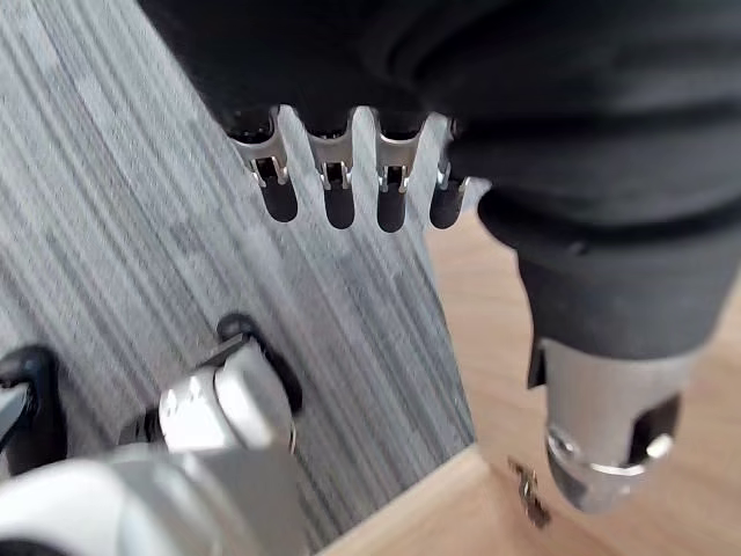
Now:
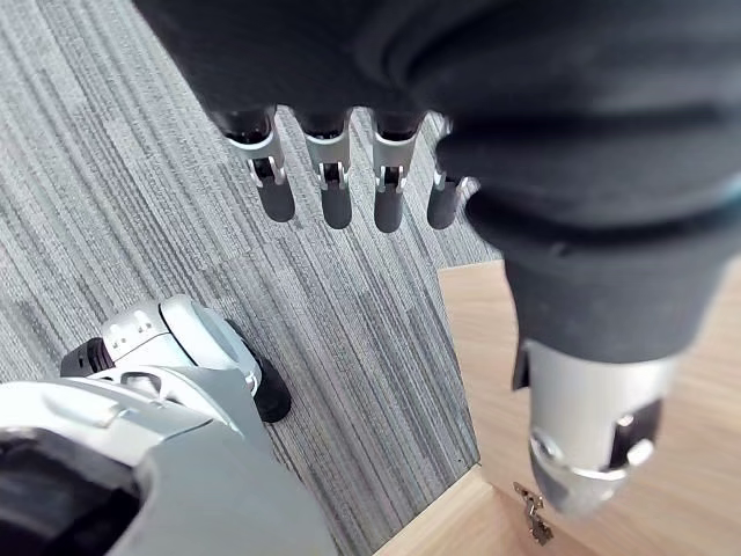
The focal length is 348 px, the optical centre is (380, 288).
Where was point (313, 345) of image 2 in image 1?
[288, 306]
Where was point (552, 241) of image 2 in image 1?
on the gripper
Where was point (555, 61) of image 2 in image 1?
on the gripper
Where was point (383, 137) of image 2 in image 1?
on the gripper
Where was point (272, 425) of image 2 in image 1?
hidden
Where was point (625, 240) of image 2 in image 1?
on the gripper
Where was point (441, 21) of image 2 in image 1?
on the gripper
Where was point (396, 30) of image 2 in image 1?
on the gripper
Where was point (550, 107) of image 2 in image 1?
on the gripper
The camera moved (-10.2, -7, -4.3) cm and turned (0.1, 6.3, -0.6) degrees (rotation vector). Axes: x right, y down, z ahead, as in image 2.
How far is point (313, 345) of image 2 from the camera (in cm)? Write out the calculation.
Match in image 1: (288, 306)
Lens distortion: small
Corrected for the turn = (288, 306) rotated by (-0.1, -6.3, 0.6) degrees = (245, 306)
Parallax in x = 245 - 313 = -68 px
Pixels from centre = 245 - 380 = -135 px
Depth = (focal length * move right - pixels from centre * move ahead) / parallax = (348 * (-10.2) - (-135) * (-4.3)) / (-68) = (-3549.6 - 580.5) / (-68) = -4130.1 / (-68) = 60.7 cm
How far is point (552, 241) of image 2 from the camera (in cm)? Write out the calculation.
Match in image 1: it moves with the camera, so can't triangulate
Depth ≈ 4.4 cm
